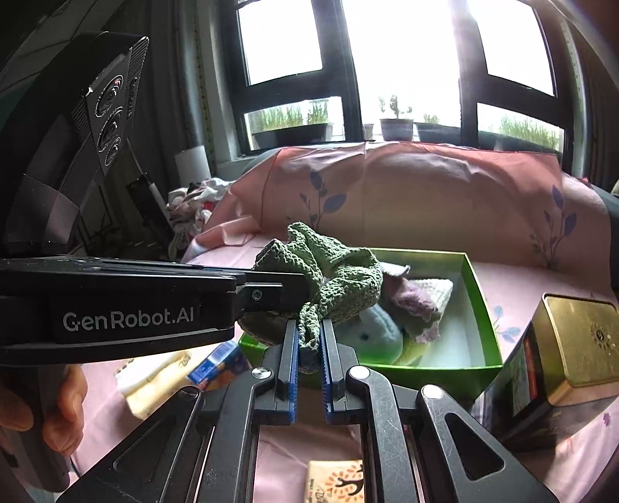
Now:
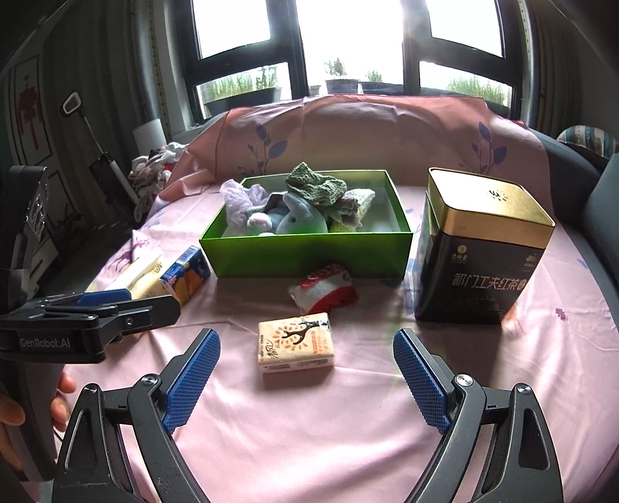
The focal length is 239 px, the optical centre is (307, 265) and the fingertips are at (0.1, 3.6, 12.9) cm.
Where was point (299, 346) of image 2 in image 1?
[354, 498]
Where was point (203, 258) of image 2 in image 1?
[242, 357]
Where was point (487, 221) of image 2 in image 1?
[590, 389]
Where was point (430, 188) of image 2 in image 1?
[539, 325]
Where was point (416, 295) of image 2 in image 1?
[485, 423]
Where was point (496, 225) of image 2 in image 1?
[595, 389]
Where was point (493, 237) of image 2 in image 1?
[588, 399]
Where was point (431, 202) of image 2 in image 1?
[538, 348]
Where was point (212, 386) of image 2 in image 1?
out of view
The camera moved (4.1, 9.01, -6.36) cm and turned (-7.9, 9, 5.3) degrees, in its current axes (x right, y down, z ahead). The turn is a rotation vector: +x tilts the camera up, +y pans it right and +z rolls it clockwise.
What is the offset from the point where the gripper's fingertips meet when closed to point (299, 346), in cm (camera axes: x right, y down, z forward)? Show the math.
Same point in image 1: (354, 498)
Lens distortion: too large to triangulate
Estimated depth ≈ 21.4 cm
Right of the camera ≈ -0.8 cm
Down from the camera ≈ 7.6 cm
Offset = (right, down, depth) - fingertips = (-0.8, 7.6, 21.4) - (0.1, 3.6, 12.9) = (-0.9, 4.0, 8.5) cm
Is that point where the fingertips would close? no
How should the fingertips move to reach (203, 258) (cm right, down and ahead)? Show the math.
Same point in image 1: (242, 357)
Lens distortion: too large to triangulate
Estimated depth ≈ 32.6 cm
Right of the camera ≈ -15.2 cm
Down from the camera ≈ -1.0 cm
Offset = (right, down, depth) - fingertips = (-15.2, -1.0, 32.6) - (0.1, 3.6, 12.9) = (-15.3, -4.6, 19.7) cm
Is that point where the fingertips would close? no
